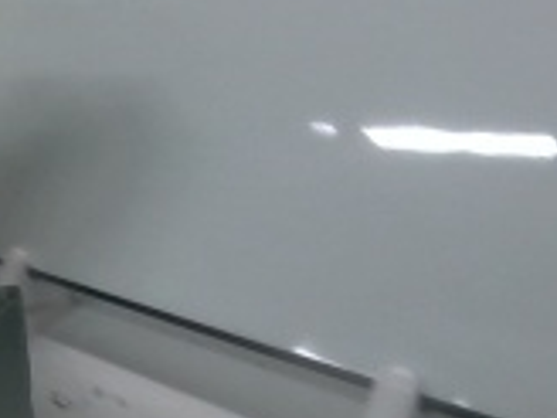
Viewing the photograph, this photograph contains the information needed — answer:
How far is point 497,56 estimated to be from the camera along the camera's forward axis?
19.6 centimetres

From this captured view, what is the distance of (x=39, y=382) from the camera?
0.264 m

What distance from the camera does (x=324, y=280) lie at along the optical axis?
0.210 metres

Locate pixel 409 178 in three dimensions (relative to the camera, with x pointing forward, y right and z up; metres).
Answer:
(0.202, 0.035, 0.008)

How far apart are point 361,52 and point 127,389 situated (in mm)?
137

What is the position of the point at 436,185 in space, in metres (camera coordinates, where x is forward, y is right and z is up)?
(0.197, 0.042, 0.006)

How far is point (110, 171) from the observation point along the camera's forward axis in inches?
10.62

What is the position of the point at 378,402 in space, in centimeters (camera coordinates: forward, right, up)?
(18.7, 2.6, -5.0)

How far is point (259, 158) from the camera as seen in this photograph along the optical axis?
23.2 cm

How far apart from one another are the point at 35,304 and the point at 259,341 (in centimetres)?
11.4

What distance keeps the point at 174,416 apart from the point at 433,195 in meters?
0.110

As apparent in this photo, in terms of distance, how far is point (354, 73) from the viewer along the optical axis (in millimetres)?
219

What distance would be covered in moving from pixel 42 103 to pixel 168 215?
3.56 inches

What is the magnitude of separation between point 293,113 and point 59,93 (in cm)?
11.6

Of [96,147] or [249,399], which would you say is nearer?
[249,399]

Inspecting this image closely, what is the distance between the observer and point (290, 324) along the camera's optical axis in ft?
0.698

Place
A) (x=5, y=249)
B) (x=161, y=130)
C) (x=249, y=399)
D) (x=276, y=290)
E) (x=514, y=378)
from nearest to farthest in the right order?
1. (x=514, y=378)
2. (x=276, y=290)
3. (x=249, y=399)
4. (x=161, y=130)
5. (x=5, y=249)

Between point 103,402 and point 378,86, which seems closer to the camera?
point 378,86

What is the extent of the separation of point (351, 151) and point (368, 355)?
0.058 metres

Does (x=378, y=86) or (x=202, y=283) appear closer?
(x=378, y=86)

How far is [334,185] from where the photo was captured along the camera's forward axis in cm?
21.5

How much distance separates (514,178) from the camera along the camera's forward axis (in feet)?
0.611

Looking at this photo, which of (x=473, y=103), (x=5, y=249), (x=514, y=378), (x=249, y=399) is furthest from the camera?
(x=5, y=249)
